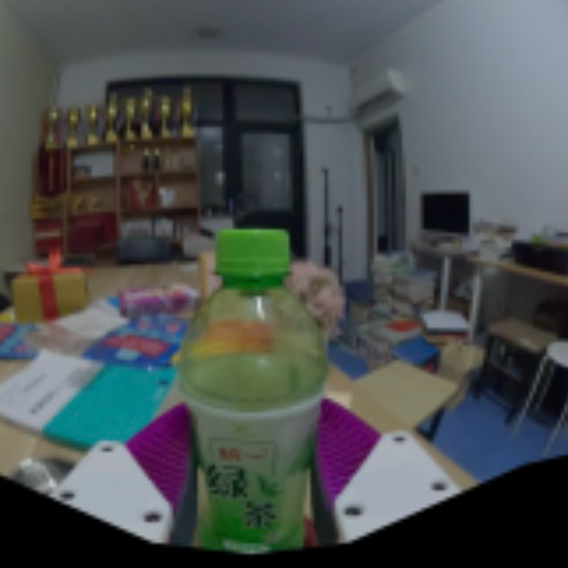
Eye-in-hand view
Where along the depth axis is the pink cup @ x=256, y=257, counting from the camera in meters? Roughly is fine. pink cup not visible
Locate a teal folder and estimate the distance from the camera (meters). x=111, y=403, 0.31m
Where along the depth axis is the spot at pixel x=400, y=97, counting from the camera in meters? Roughly is fine. 2.56m
Where in the image do you see a green tea bottle, and how far from the camera (in meters)? x=252, y=393, 0.09m
How far from the camera would you say the spot at pixel x=467, y=421 is in meters? Roughly is fine. 1.25m
Is a cluttered table in the frame? Answer yes or no. yes
So how far away from us is the monitor @ x=446, y=216 in this picture in meters? Roughly is fine. 2.30m
